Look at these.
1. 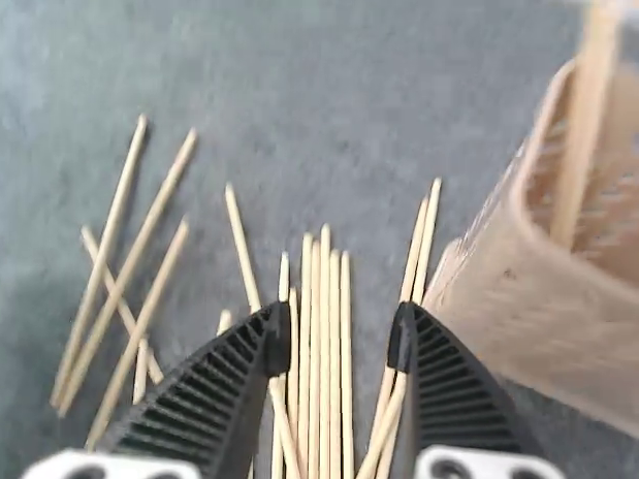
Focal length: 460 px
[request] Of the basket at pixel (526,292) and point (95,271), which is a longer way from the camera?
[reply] point (95,271)
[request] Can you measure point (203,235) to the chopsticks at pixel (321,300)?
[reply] 88 mm
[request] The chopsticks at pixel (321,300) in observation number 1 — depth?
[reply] 277 mm
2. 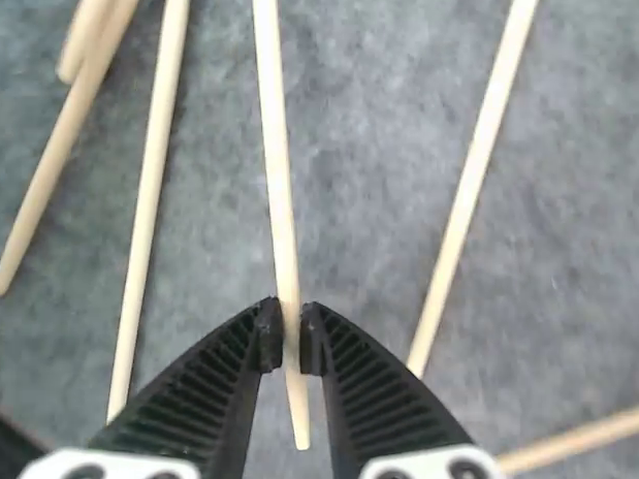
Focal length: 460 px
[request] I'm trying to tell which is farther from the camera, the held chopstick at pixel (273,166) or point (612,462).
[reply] point (612,462)
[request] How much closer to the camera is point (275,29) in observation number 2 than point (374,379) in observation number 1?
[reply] 137 mm
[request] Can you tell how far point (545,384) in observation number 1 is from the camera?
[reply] 252 mm
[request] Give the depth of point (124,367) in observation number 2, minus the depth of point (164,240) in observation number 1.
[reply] -141 mm
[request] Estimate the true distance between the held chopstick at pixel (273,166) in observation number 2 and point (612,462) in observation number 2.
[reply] 165 mm
